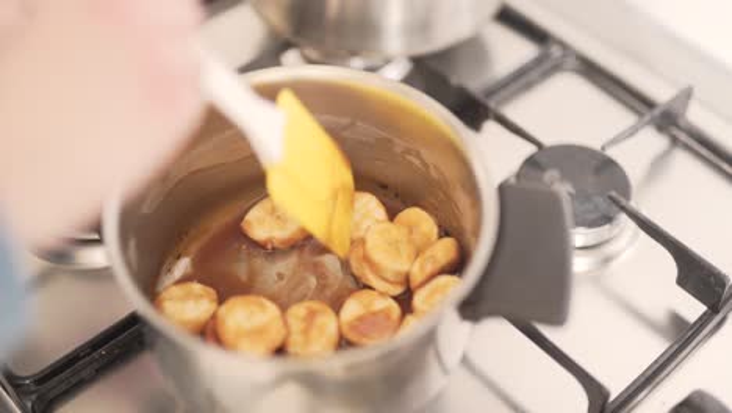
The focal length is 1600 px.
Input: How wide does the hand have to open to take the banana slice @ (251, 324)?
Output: Around 31 millimetres across.
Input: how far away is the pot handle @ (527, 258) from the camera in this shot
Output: 662 millimetres or so.
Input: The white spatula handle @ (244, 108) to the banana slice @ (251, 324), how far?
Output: I'd say 96 millimetres.
